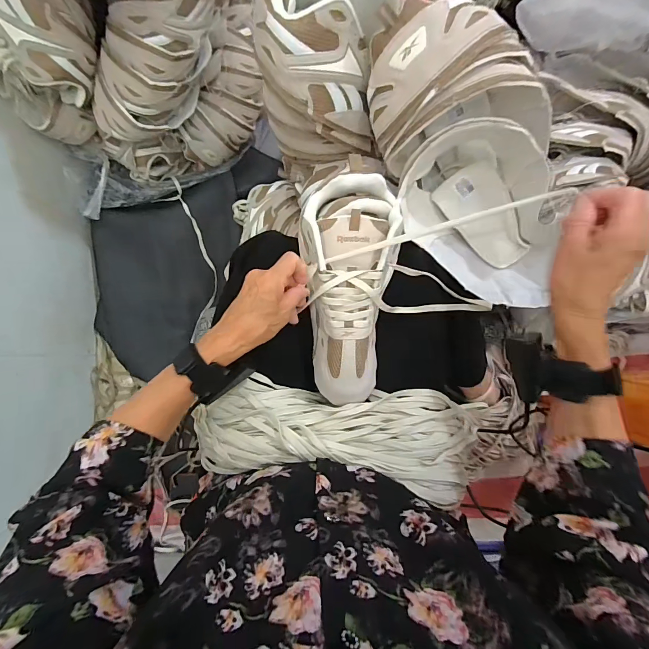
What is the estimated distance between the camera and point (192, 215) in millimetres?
722

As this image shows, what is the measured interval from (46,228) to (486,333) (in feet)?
2.96

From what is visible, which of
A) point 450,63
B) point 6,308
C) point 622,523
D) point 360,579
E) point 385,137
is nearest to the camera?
point 360,579

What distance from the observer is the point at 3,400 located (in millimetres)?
562

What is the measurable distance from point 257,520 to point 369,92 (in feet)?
1.62

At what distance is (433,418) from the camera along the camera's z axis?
41.3cm

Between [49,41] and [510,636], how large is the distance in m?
0.84

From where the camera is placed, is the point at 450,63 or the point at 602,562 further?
the point at 450,63

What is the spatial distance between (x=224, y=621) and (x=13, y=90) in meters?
0.80

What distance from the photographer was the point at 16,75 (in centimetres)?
53.7

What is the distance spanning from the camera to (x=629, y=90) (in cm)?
60.3

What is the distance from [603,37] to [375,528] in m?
0.84

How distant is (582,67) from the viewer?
64.2 cm

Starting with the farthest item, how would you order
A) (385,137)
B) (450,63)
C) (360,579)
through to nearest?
(385,137) > (450,63) > (360,579)

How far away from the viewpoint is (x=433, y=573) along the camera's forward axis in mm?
252

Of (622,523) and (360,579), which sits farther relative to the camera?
(622,523)

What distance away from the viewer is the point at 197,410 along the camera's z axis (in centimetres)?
43.9

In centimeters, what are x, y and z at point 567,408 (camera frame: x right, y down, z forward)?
(21.9, 7.7, 32.1)

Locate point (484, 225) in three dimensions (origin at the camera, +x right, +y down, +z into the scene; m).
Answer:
(0.213, -0.132, 0.471)

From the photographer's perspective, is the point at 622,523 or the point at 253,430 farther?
the point at 253,430

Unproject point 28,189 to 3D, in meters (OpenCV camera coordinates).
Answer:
(-0.551, -0.251, 0.612)

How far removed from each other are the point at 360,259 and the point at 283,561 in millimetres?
300

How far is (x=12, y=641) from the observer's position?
0.18 metres
